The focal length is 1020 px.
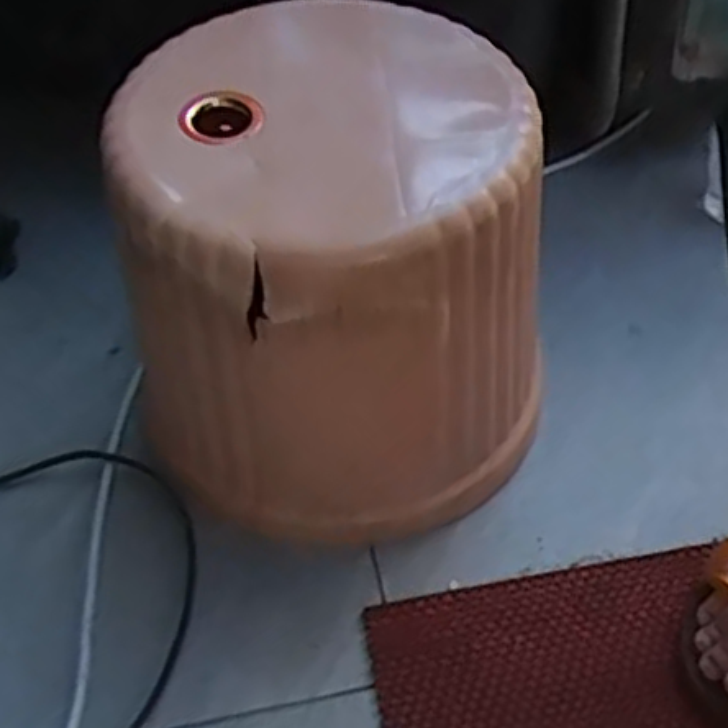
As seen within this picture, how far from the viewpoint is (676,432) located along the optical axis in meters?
0.744

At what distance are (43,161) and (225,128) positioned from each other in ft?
1.250

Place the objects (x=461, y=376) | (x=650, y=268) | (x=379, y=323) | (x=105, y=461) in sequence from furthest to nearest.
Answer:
(x=650, y=268) > (x=105, y=461) > (x=461, y=376) > (x=379, y=323)

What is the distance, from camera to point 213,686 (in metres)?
0.620

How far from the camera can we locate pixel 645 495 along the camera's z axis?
2.286 feet

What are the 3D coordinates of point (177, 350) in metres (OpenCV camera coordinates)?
(-0.107, -0.008, 0.600)

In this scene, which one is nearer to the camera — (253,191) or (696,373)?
(253,191)

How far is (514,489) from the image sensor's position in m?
0.711

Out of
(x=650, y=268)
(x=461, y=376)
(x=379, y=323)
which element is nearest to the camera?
(x=379, y=323)

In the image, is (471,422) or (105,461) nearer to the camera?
(471,422)

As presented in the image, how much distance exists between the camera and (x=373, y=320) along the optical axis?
0.554 metres

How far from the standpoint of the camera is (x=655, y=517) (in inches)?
27.00

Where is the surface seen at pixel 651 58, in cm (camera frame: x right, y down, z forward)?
(24.7, -26.2, 87.2)

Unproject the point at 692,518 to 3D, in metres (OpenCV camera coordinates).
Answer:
(0.227, 0.107, 0.684)

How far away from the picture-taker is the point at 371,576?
0.668 m

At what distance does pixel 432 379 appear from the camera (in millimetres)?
602

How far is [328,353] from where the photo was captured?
0.565 m

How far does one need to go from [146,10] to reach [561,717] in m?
0.604

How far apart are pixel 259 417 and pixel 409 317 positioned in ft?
0.386

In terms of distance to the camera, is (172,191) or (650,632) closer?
(172,191)

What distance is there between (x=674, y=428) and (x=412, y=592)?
0.241 metres

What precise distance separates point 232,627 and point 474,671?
15.5 cm

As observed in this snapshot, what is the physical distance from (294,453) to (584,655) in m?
0.221
